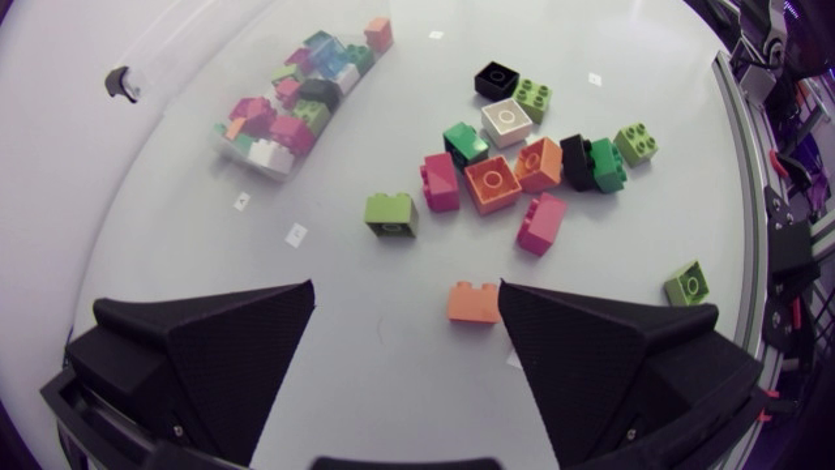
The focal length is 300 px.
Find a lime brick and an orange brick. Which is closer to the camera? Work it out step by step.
Lime brick: at (390, 213), depth ~ 19.6 cm
Orange brick: at (475, 303), depth ~ 16.3 cm
Comparison: 16.3 < 19.6
Closer: orange brick
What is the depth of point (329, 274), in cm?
22.1
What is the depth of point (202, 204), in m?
0.283
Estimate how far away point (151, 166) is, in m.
0.352
